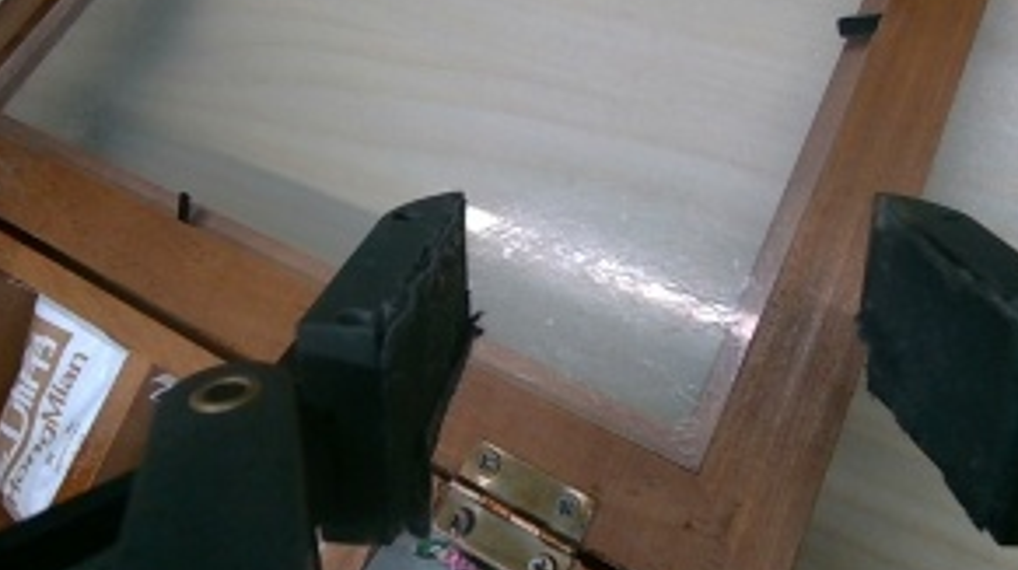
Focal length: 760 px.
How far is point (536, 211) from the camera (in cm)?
19.4
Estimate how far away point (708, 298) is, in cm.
17.4
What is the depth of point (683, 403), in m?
0.169
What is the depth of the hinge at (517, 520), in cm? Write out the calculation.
True span ~ 2.4 cm
Edge pixels: (448, 483), (574, 552)
Apparent span = sqrt((574 - 448)**2 + (552 - 483)**2) = 144 px
Distance from the camera = focal length * true span / apparent span = 760 * 2.4 / 144 = 12.7 cm
